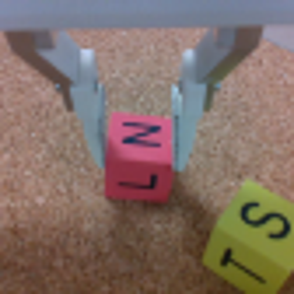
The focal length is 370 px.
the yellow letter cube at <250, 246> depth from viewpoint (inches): 6.0
